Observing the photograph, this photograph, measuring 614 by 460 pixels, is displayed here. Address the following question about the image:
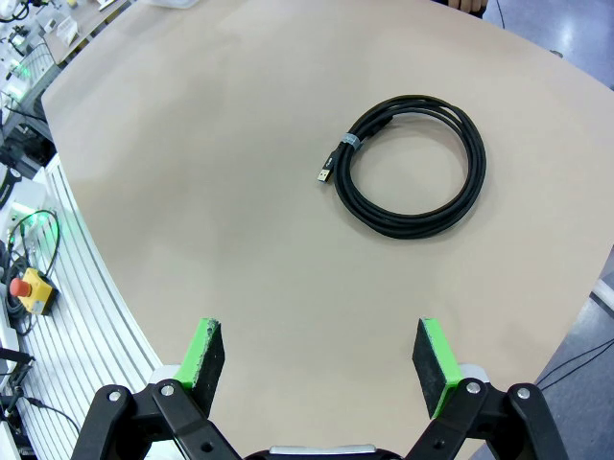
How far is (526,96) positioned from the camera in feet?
1.052

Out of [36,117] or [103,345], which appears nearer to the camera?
[103,345]

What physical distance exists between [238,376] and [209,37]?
21.43 inches

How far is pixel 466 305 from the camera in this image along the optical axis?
10.64 inches

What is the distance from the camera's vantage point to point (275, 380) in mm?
293

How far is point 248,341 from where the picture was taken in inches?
12.31

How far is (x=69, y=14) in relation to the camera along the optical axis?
1633 millimetres

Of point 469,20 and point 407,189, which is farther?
point 469,20

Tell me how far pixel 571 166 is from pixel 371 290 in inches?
9.81

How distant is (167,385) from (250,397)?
227mm

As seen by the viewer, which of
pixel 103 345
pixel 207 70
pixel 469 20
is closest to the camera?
pixel 469 20

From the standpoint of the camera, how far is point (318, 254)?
325mm

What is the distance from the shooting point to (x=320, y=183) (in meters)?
0.352

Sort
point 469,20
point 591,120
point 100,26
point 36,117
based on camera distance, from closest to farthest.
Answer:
point 591,120, point 469,20, point 100,26, point 36,117

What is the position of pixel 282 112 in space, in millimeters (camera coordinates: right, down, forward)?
(-32, -153, 404)

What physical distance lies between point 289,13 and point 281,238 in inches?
15.67

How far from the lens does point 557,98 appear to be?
30.8cm

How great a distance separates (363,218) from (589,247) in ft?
0.744

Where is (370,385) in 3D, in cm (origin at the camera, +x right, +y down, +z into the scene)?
(5.2, 12.4, 27.0)

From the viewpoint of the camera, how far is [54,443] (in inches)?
19.33

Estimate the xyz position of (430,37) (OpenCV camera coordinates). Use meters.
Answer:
(0.162, -0.267, 0.387)

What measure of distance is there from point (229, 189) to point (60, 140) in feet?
1.604

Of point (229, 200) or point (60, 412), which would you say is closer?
point (229, 200)
